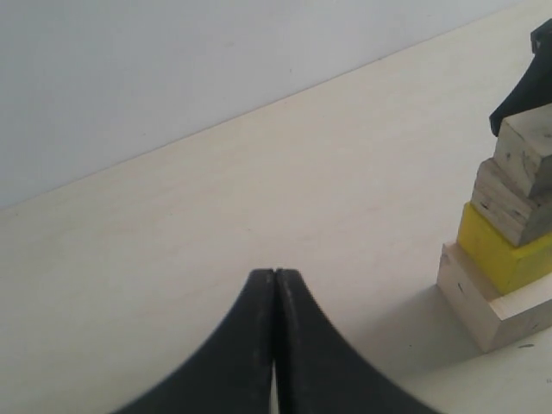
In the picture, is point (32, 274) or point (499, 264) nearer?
point (499, 264)

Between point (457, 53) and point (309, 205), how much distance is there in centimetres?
37.3

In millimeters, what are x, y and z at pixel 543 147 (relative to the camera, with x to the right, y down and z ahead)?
(160, -24, 255)

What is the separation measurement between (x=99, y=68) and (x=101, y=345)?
1.156ft

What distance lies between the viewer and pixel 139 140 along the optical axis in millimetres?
672

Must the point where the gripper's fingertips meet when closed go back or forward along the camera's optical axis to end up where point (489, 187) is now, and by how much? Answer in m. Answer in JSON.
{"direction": "forward", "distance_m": 0.192}

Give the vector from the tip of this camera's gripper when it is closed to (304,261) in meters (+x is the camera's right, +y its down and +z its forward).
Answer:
(0.034, 0.056, 0.383)

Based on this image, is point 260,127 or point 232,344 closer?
point 232,344

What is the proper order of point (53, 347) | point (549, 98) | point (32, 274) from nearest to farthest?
point (549, 98) → point (53, 347) → point (32, 274)

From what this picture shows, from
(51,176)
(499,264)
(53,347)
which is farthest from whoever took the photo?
(51,176)

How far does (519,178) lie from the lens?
0.935ft

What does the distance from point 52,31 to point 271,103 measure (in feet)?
1.077

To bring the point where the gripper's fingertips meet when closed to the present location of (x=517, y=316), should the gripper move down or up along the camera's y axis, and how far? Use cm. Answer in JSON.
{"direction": "down", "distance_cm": 7.2}

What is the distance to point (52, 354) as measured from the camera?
495 millimetres

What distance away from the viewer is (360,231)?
1.686 ft

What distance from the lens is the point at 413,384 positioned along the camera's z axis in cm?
39.7

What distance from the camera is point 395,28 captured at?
695mm

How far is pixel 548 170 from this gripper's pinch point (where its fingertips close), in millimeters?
224

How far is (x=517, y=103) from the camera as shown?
288 millimetres

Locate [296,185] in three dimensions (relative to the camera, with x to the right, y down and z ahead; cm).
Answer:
(3.0, -0.3, 58.1)

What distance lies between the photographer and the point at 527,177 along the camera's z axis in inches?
10.83

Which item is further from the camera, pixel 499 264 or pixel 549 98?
pixel 499 264

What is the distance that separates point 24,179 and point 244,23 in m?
0.405

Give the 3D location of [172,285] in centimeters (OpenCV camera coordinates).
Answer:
(-12.4, 11.9, 52.0)

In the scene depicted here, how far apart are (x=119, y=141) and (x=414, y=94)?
45.9 centimetres

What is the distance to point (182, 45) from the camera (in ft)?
1.940

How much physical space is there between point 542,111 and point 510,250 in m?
0.105
